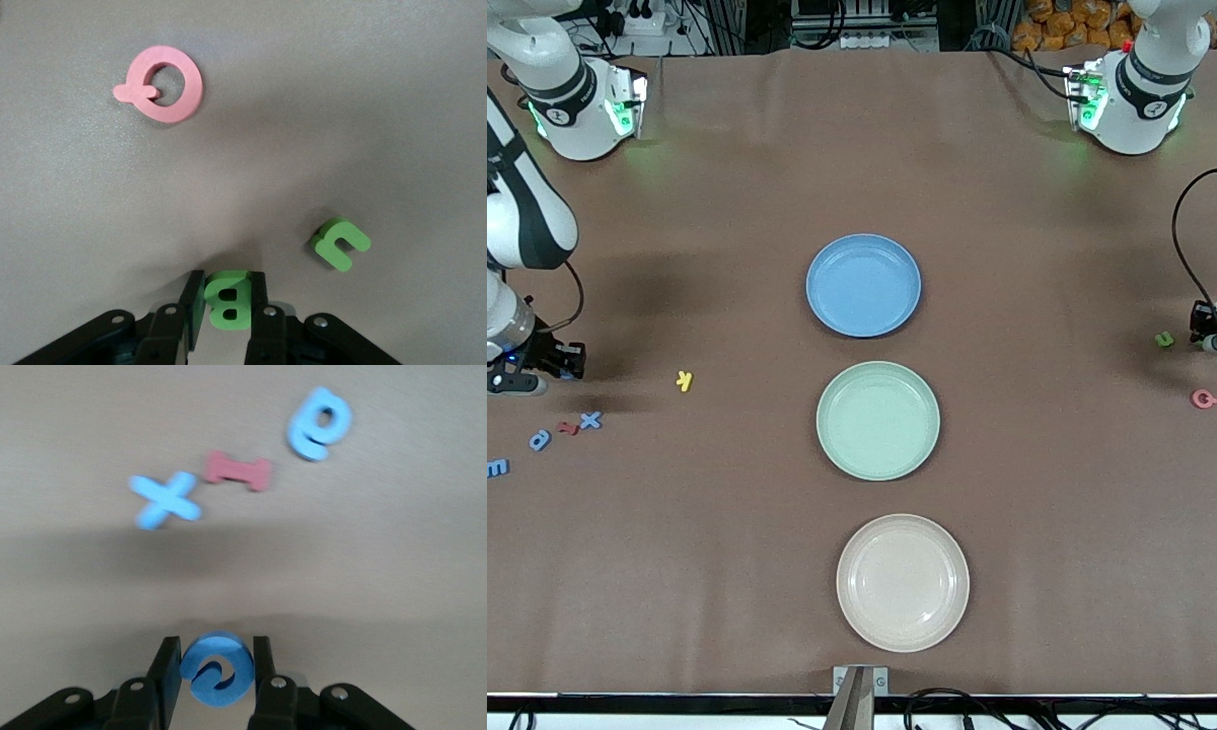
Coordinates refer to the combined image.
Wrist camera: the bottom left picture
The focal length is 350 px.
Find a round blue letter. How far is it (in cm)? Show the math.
Pixel: (216, 670)
Edges: (197, 638), (238, 699)
Span in the image = sqrt((238 - 197)^2 + (699 - 638)^2) = 73 px
Real span: about 3.1 cm
Distance from the camera = focal length * real span / span in the image = 350 * 3.1 / 73 = 14.9 cm
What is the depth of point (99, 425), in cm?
18.9
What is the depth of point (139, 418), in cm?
18.7
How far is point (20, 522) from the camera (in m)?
0.196
